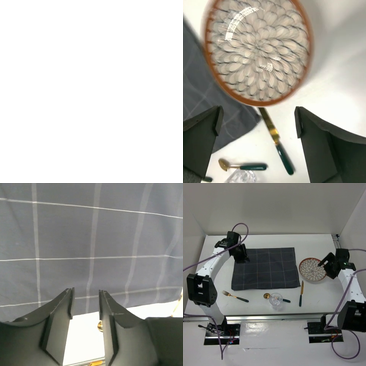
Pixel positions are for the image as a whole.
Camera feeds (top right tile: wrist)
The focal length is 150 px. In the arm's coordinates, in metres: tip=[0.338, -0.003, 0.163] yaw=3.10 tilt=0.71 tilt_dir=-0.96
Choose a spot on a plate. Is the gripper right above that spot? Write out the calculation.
Plate: at (257, 49)
Spot straight below the gripper: (294, 81)
Offset right in the picture ≈ -0.078 m
Offset up in the picture ≈ 0.049 m
Picture right, in the arm's axes = (cos(yaw), sin(yaw)) = (cos(3.10), sin(3.10)) = (-0.999, 0.042)
Picture up, in the arm's axes = (-sin(yaw), cos(yaw)) = (-0.042, -0.999)
Move = offset right × picture right + offset up × picture up = -0.078 × (-0.999, 0.042) + 0.049 × (-0.042, -0.999) = (0.076, -0.052) m
Target = tip + move = (0.338, -0.003) + (0.076, -0.052) = (0.414, -0.055) m
Length of the move = √(0.076² + (-0.052)²) = 0.092 m
Lined up (within 0.02 m)? 0.092 ≥ 0.02, so no
